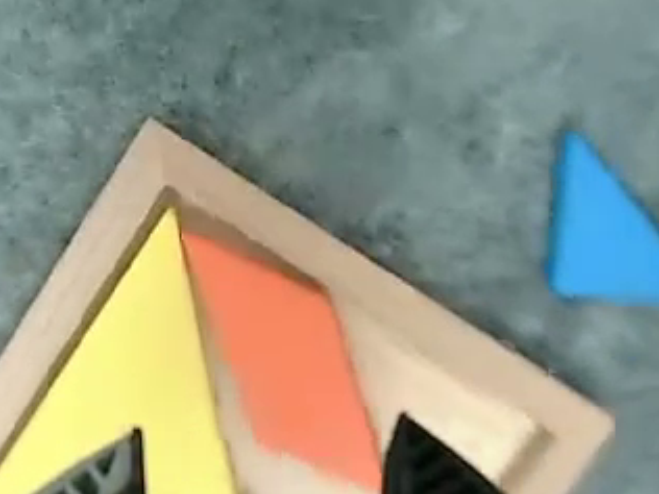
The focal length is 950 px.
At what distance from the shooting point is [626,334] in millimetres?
199

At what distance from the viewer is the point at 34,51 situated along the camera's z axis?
0.178 metres

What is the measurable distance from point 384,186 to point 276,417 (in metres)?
0.052

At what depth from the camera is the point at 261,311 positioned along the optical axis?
187 mm

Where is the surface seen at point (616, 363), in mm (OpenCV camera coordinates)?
(58, 24, 200)

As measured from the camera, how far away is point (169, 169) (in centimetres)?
17.9

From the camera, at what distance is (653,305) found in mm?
198

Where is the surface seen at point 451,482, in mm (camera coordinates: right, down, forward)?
(15, 29, 116)

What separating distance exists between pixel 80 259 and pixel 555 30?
0.098 meters

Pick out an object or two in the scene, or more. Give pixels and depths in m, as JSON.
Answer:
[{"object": "yellow triangle", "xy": [134, 390], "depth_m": 0.189}]

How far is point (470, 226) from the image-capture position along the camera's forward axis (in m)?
0.190

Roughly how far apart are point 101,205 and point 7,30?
0.036m

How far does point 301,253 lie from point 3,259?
2.38 inches

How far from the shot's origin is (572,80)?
7.30 inches

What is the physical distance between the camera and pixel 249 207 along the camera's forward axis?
7.11 inches
